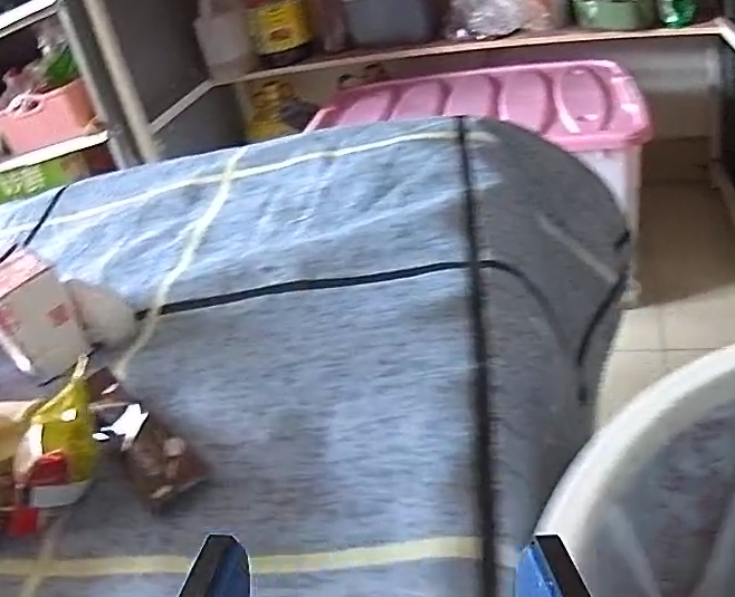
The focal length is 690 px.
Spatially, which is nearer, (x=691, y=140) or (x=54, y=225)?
(x=54, y=225)

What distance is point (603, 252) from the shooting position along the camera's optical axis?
0.468 metres

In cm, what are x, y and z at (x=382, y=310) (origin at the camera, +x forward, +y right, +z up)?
(29.2, 0.6, -0.5)

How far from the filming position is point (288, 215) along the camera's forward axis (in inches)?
15.66

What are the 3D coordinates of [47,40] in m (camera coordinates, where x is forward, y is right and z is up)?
(1.095, -0.575, 0.484)

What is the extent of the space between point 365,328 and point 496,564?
0.125 metres

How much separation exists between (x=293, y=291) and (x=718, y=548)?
22.4 cm

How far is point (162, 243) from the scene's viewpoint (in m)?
0.412

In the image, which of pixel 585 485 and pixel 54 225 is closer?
pixel 585 485

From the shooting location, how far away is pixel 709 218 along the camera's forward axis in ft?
4.012

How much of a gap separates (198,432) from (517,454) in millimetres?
120

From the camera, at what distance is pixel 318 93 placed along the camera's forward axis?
4.555 ft

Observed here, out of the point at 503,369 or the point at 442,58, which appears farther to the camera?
the point at 442,58

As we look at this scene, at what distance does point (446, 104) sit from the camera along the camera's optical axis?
3.559ft

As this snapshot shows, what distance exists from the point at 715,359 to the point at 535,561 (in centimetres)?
15.3

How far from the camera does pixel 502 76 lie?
3.838 feet

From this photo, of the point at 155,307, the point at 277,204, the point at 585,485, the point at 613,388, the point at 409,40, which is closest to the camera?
the point at 585,485

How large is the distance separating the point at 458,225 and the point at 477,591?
0.674 ft

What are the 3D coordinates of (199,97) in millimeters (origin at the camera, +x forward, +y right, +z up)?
(1306, -332, 406)

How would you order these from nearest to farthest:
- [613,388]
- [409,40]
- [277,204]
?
[277,204], [613,388], [409,40]

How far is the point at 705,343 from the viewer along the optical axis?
970 mm

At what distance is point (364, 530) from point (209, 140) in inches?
50.61

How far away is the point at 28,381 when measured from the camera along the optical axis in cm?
32.2
